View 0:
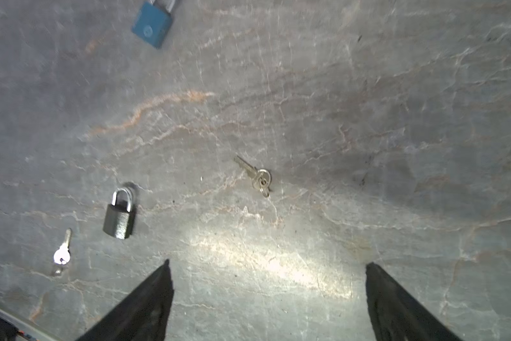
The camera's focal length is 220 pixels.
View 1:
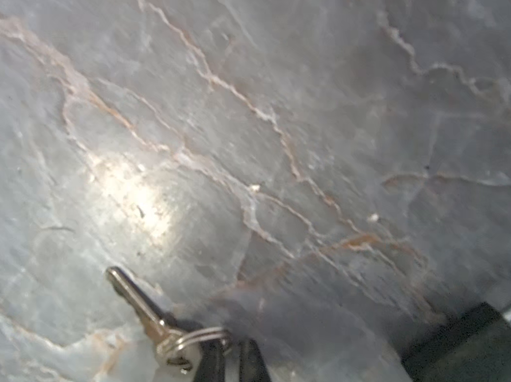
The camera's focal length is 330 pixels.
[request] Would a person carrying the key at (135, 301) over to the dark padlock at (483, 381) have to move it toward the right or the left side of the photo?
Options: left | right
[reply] right
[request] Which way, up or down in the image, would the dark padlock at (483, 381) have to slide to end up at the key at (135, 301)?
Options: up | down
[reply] up
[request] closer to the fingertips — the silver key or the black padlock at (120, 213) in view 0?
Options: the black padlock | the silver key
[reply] the silver key
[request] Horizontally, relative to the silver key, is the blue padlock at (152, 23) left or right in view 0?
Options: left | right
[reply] left
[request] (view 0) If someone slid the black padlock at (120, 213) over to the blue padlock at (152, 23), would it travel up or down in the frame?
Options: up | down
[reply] up
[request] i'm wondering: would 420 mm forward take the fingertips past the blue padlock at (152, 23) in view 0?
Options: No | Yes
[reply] Yes
